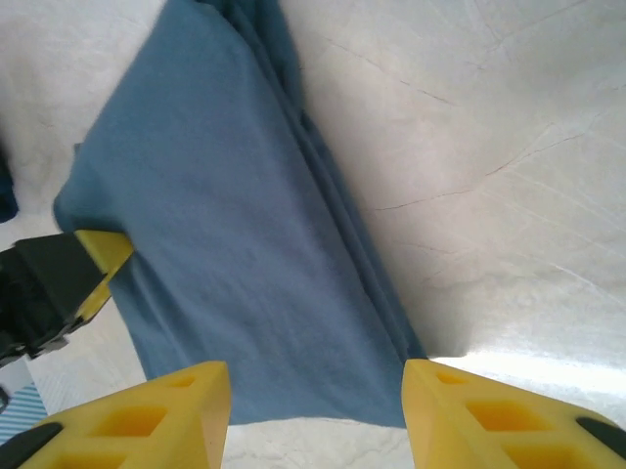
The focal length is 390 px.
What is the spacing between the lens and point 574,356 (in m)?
0.15

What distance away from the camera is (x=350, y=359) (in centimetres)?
18.2

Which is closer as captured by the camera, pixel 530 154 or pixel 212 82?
pixel 530 154

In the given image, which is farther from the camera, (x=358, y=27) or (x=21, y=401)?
(x=21, y=401)

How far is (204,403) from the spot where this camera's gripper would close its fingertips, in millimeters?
28

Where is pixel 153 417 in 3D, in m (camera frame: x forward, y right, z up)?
(0.070, -0.029, -0.034)

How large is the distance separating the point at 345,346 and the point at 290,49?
139mm

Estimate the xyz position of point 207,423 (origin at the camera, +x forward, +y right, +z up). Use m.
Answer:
(0.077, -0.020, -0.038)

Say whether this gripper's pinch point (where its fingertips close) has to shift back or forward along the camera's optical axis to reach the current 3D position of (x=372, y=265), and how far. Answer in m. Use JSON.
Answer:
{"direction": "forward", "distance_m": 0.088}

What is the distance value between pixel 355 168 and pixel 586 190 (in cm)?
8.8

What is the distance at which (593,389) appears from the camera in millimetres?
149

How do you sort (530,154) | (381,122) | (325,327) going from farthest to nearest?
1. (325,327)
2. (381,122)
3. (530,154)

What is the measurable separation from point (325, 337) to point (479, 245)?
0.272ft

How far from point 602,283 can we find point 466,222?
0.167 ft

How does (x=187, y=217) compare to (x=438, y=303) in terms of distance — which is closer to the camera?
(x=438, y=303)

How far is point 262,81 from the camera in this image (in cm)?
16.9

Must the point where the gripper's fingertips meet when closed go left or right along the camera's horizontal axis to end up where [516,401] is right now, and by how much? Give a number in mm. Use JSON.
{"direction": "right", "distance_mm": 36}

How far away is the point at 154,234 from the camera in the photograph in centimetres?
24.1

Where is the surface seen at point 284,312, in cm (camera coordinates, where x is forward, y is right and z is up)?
(19.9, -1.3, -4.0)

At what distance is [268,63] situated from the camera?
0.572ft

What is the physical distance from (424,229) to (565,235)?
2.05 inches

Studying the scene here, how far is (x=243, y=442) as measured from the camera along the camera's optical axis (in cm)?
30.4

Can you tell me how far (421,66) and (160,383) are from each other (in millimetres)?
139

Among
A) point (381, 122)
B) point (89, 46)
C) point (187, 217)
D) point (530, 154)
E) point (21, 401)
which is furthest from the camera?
point (21, 401)

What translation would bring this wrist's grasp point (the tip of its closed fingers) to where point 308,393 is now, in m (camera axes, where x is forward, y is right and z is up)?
(0.115, -0.001, -0.050)

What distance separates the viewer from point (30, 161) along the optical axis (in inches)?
14.15

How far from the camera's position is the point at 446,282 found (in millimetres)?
169
